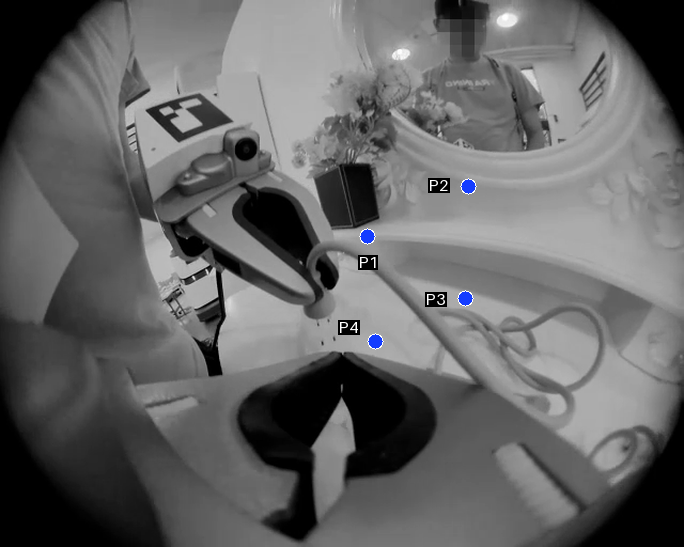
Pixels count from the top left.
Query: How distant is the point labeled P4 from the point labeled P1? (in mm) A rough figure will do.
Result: roughly 171 mm
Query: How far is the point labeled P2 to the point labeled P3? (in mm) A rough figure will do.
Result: roughly 179 mm
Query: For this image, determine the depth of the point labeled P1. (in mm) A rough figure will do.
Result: roughly 272 mm
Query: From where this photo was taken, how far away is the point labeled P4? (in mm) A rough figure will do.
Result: roughly 178 mm
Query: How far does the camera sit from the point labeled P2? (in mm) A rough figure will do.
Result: roughly 202 mm
